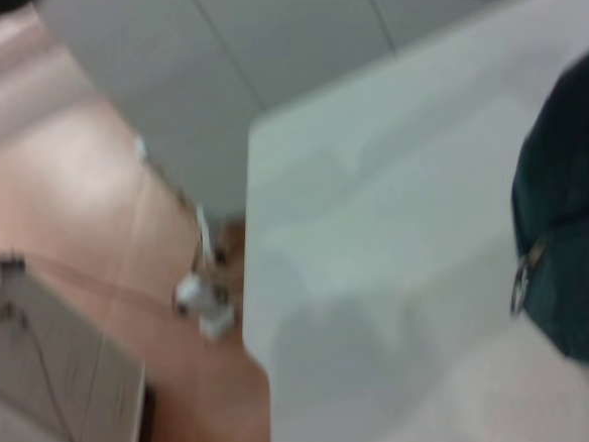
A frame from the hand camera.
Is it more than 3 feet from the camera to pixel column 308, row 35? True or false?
True.
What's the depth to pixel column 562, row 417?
Estimated at 1.1 feet.
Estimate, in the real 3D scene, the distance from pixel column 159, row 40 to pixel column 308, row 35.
About 1.1 feet.
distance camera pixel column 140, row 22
Pixel column 140, row 22 sits about 4.6 feet away.
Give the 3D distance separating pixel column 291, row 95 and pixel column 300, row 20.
About 0.6 feet.
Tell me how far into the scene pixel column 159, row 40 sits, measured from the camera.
About 4.7 feet.
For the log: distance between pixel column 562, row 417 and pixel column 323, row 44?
~4.0 feet
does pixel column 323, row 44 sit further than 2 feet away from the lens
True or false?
True.
